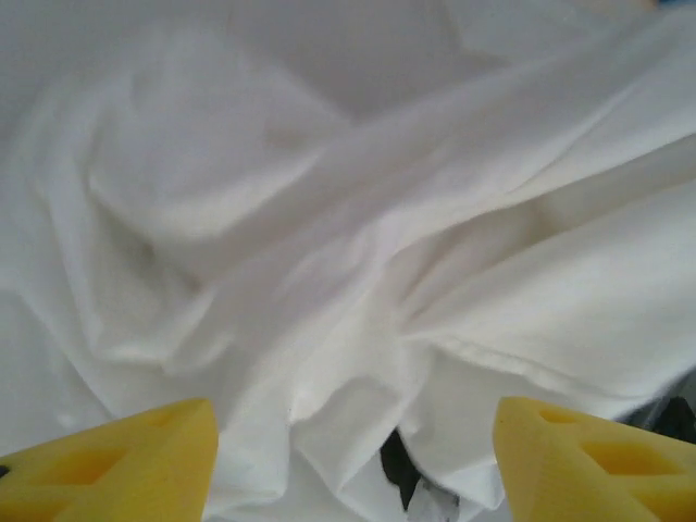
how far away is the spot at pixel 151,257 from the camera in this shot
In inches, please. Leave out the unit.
8.6
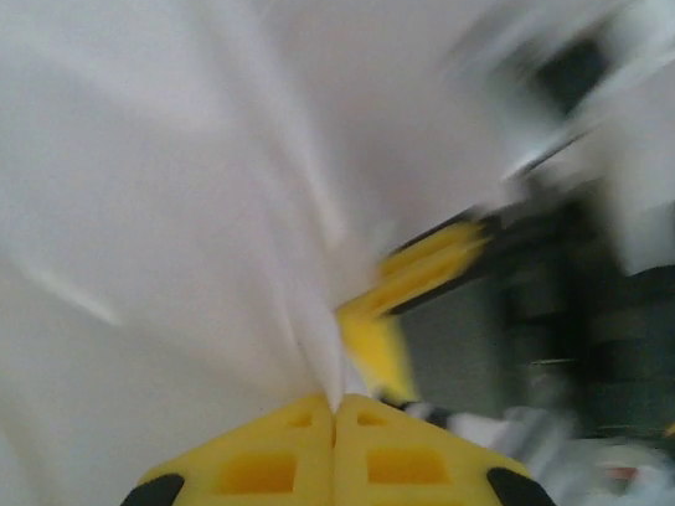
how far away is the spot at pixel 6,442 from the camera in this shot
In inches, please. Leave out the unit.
6.5
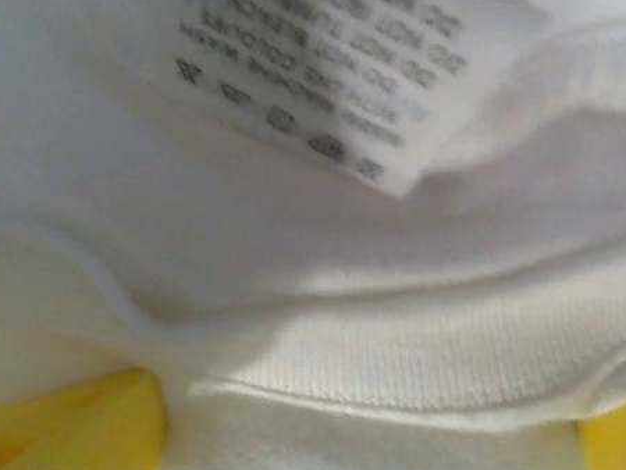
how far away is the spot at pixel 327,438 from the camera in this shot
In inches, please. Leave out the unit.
3.8
